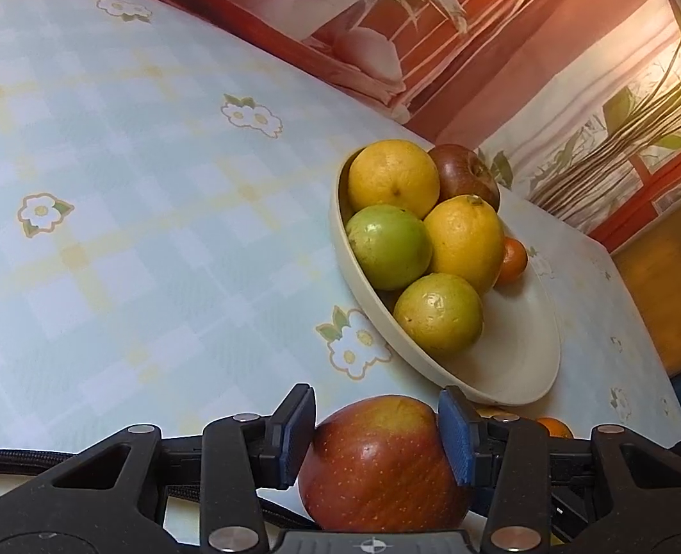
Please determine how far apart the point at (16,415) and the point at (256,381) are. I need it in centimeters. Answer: 9.2 cm
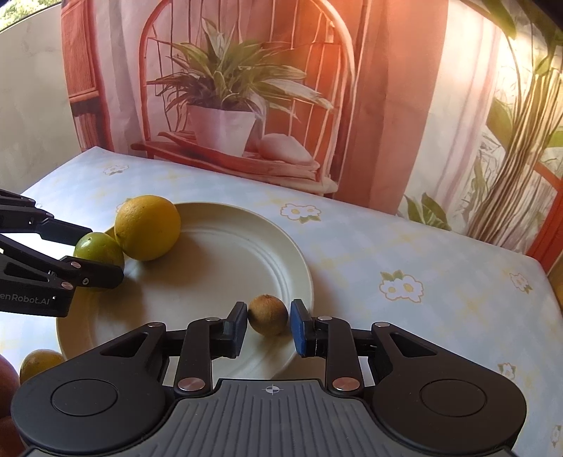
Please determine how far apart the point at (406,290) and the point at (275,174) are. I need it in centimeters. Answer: 30.7 cm
